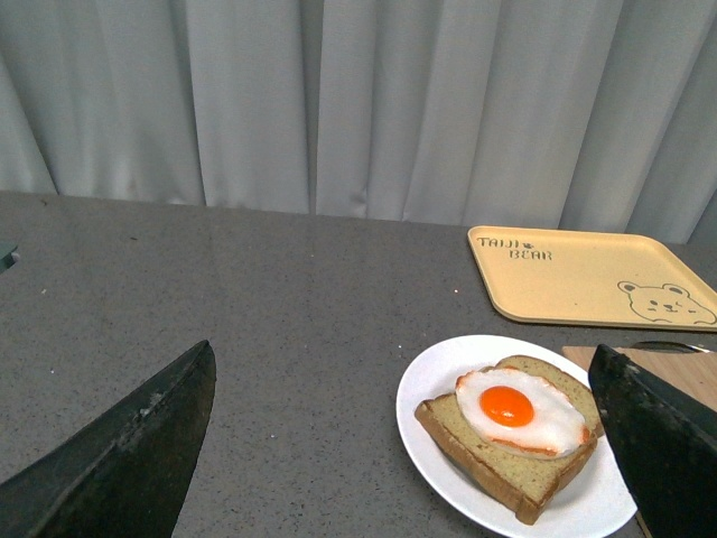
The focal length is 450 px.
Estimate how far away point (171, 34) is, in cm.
61.0
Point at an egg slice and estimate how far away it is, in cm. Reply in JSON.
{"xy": [517, 409], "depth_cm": 35.9}
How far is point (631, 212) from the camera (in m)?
0.71
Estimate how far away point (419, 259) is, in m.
0.65
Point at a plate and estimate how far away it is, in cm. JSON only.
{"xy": [574, 516], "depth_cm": 31.9}
